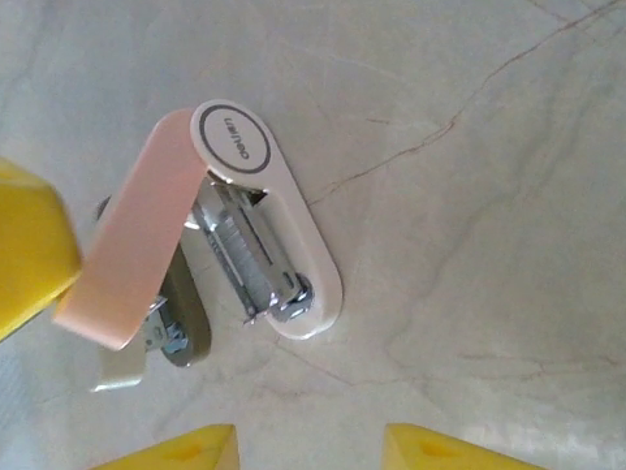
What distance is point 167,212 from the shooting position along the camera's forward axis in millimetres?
117

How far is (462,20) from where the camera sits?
0.103m

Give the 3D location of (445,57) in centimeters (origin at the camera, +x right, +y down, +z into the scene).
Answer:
(2.7, -3.6, 10.7)

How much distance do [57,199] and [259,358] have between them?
99 mm

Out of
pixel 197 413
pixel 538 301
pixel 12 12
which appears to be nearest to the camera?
pixel 538 301

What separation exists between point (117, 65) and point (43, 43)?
0.069 meters

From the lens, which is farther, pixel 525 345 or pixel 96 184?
pixel 96 184

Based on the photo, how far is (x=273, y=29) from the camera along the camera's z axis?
0.451 feet

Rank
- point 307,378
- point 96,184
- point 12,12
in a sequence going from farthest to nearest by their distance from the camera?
point 12,12 > point 96,184 > point 307,378

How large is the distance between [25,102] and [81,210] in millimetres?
73

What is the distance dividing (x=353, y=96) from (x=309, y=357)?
0.075m

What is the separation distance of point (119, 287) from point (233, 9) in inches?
3.42

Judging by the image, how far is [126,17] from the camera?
185 mm

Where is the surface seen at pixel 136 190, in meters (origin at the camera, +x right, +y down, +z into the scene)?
(-0.040, -0.010, 0.116)

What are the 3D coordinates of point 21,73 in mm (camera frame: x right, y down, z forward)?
(-150, -83, 261)

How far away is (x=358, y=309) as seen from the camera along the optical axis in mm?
134

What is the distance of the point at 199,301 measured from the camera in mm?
183

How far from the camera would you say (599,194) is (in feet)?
0.300

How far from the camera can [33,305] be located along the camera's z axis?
3.31 inches

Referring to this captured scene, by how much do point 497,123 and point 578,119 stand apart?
0.015 m

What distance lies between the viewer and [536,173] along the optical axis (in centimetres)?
9.8

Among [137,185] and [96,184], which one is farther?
[96,184]

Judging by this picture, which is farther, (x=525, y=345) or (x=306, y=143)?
(x=306, y=143)
